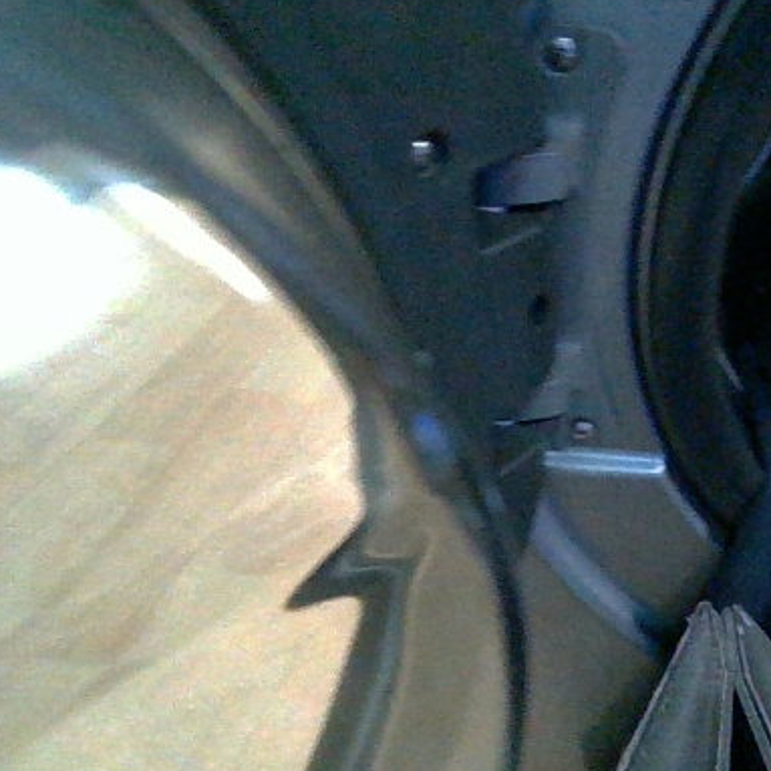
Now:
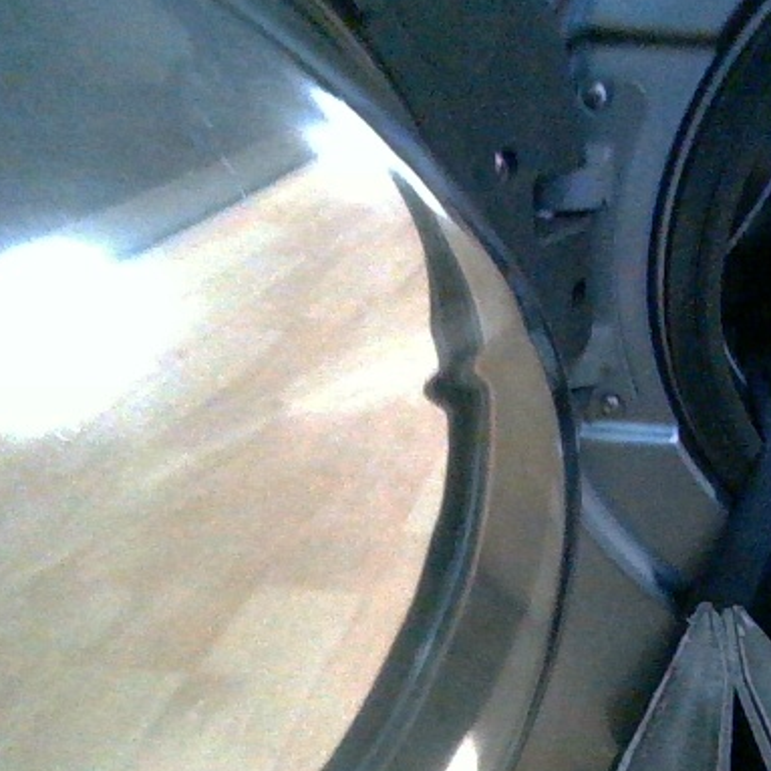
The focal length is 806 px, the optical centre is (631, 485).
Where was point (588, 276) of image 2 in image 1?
[551, 285]
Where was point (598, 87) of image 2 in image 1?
[564, 40]
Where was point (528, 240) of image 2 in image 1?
[468, 251]
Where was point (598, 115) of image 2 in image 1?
[564, 78]
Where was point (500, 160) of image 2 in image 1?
[425, 146]
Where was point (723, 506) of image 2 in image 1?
[717, 544]
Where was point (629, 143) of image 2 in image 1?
[603, 114]
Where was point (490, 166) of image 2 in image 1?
[407, 159]
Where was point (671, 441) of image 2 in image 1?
[655, 472]
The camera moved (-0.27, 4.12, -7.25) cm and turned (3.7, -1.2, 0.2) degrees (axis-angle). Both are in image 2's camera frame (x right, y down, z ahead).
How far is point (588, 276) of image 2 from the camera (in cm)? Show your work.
In image 1: (551, 285)
Lens distortion: small
Without the rotation = (551, 285) rotated by (-3.7, 1.2, -0.2) degrees = (568, 340)
Disparity in y = 340 - 276 = 64 px
Pixels from centre = 340 - 485 = -145 px
Depth = (focal length * move down - pixels from centre * move ahead) / disparity = (806 * 4.12 - (-145) * (-7.25)) / 64 = (3320.72 - 1051.25) / 64 = 2269.47 / 64 = 35.5 cm
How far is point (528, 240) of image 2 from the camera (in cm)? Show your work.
In image 1: (468, 251)
Lens distortion: small
Without the rotation = (468, 251) rotated by (-3.7, 1.2, -0.2) degrees = (487, 308)
Disparity in y = 308 - 240 = 68 px
Pixels from centre = 308 - 485 = -177 px
Depth = (focal length * move down - pixels from centre * move ahead) / disparity = (806 * 4.12 - (-177) * (-7.25)) / 68 = (3320.72 - 1283.25) / 68 = 2037.47 / 68 = 30.0 cm
